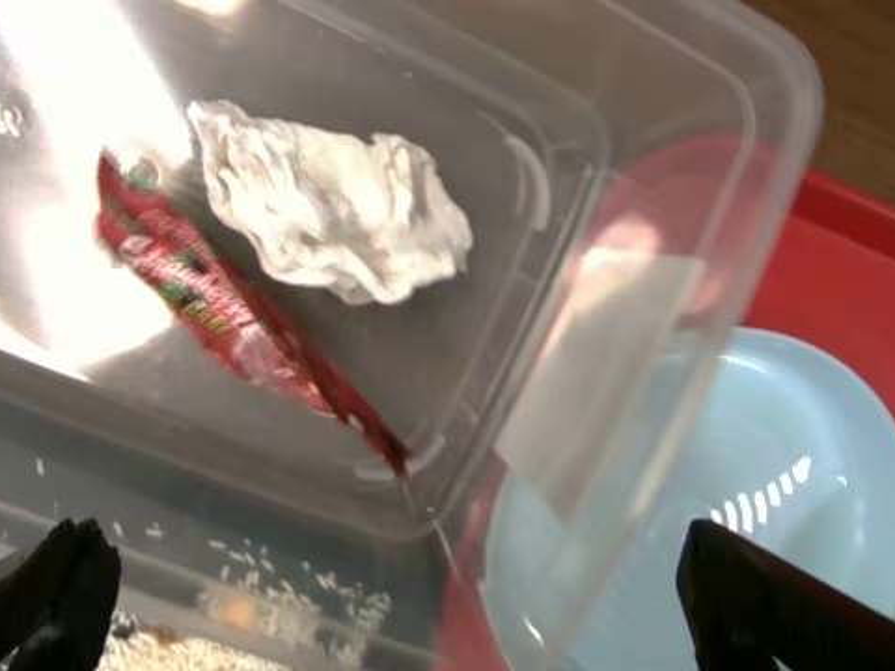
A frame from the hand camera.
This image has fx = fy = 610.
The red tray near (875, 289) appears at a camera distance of 260 millimeters.
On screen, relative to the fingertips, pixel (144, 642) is lower.
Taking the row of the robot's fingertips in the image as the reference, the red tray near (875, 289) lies above it.
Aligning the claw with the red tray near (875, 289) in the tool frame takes 208 millimeters right and 23 millimeters down.
